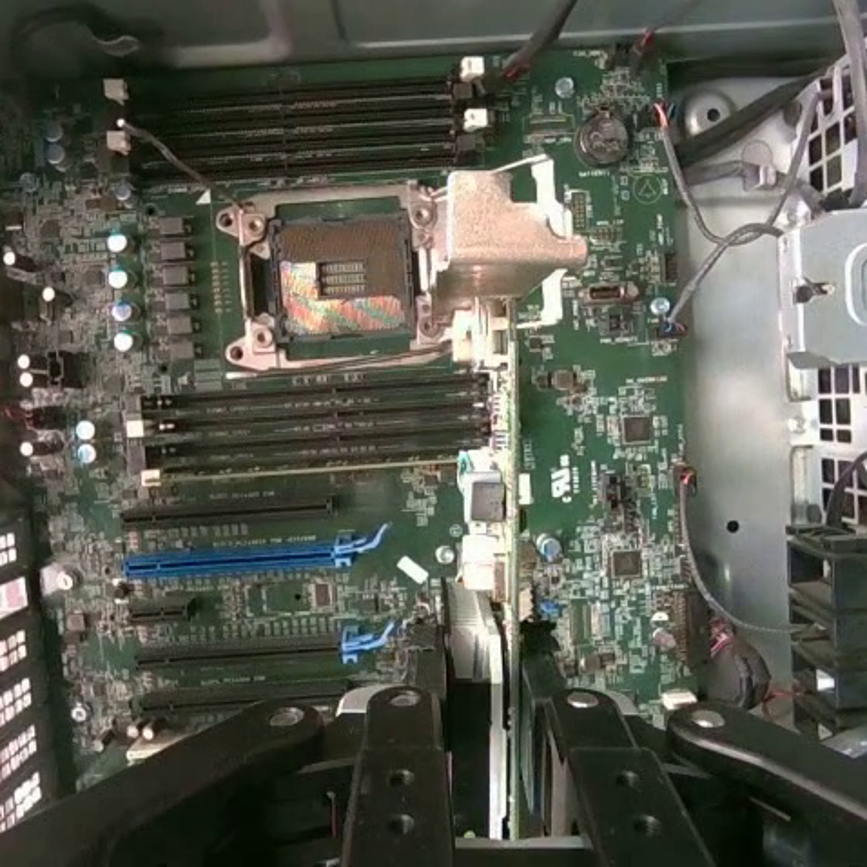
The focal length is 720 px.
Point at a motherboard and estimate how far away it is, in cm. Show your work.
Location: (323, 409)
Edge pixels: (21, 436), (681, 388)
Apparent size = sqrt((681 - 21)**2 + (436 - 388)**2) = 662 px
True size ~ 28.5 cm
Depth = focal length * true size / apparent size = 720 * 28.5 / 662 = 31.0 cm
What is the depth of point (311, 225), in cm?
29.9
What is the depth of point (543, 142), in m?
0.302
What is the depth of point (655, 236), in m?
0.305
